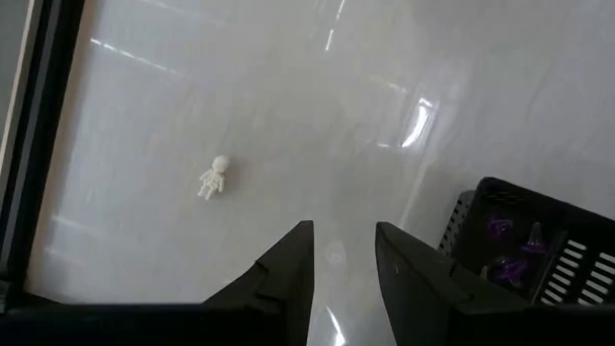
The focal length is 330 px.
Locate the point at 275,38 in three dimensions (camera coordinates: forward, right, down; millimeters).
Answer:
(245, -24, -100)

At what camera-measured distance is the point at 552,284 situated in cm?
23.7

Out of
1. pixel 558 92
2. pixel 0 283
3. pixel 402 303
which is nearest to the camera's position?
pixel 402 303

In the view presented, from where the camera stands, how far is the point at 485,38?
0.23m

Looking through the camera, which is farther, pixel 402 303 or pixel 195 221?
pixel 195 221

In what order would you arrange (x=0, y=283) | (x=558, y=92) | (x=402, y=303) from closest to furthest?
(x=402, y=303) < (x=558, y=92) < (x=0, y=283)

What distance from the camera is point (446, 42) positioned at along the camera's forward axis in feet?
0.78

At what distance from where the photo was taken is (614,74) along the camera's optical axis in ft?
0.76

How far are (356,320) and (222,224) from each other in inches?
5.24

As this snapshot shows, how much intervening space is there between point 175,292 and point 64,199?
118 millimetres

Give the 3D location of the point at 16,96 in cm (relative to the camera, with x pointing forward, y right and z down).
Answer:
(25.0, -21.8, -5.7)

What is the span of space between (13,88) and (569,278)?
0.43 meters

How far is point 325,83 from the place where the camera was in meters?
0.25

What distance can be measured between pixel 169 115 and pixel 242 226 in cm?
10.4

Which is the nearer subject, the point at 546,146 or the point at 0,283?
the point at 546,146

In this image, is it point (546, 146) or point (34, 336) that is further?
point (546, 146)

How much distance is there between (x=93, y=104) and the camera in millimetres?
260

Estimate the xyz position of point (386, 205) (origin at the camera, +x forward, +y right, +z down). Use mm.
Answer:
(252, 61, 25)

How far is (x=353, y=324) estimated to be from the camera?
264mm

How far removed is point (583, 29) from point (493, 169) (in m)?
0.12

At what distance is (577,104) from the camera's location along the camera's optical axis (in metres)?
0.23

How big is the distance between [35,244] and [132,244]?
84 mm

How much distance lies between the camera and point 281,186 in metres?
0.26
